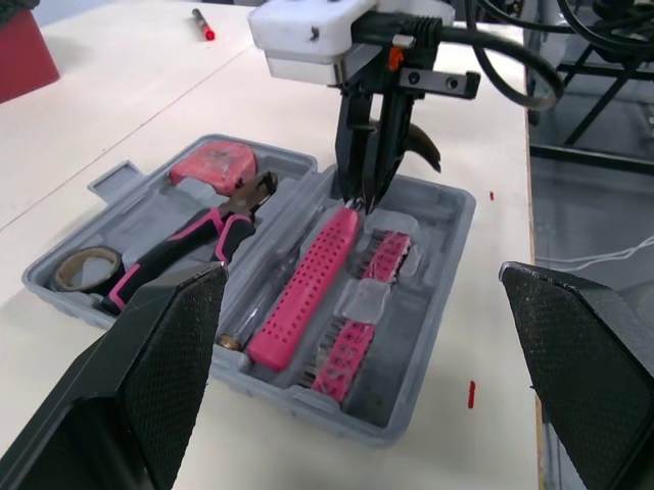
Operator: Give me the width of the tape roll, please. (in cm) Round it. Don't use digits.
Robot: four centimetres
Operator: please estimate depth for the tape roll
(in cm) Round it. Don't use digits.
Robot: twenty-six centimetres
